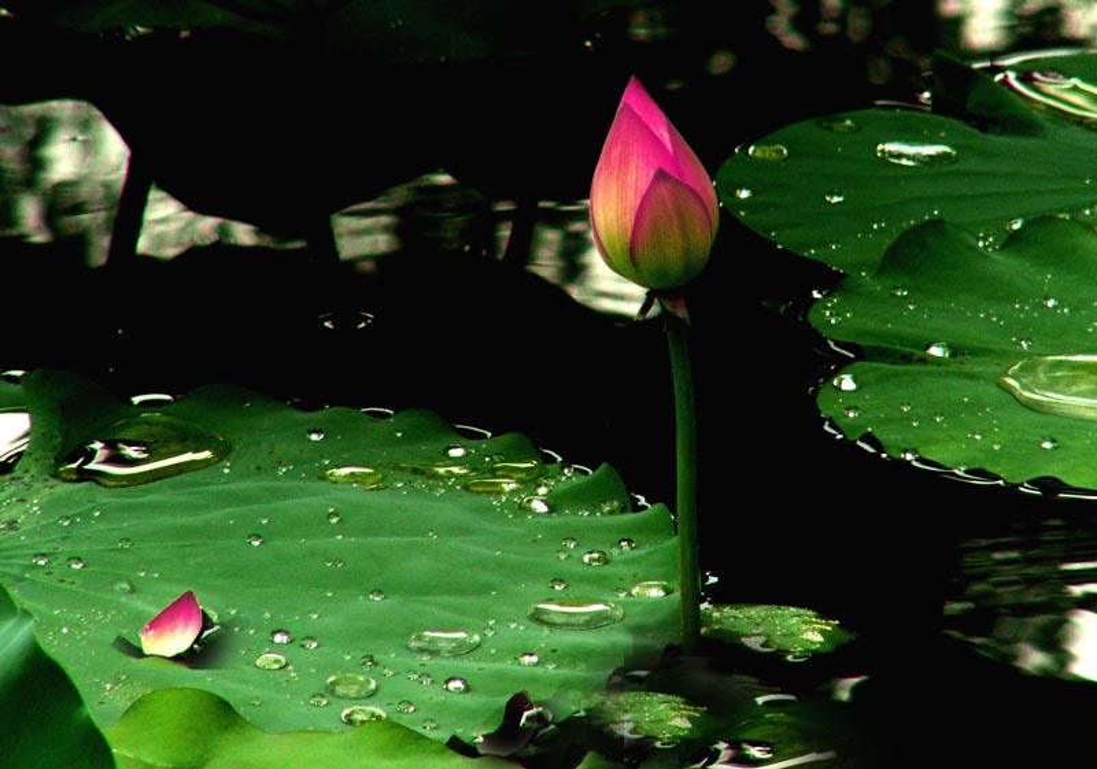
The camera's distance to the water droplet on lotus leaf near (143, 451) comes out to 122.5 centimetres.
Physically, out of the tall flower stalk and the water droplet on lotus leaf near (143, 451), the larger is the tall flower stalk.
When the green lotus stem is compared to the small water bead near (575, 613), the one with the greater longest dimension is the green lotus stem.
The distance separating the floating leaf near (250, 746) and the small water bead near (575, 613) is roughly 21.5 centimetres.
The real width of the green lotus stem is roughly 1.0 centimetres.
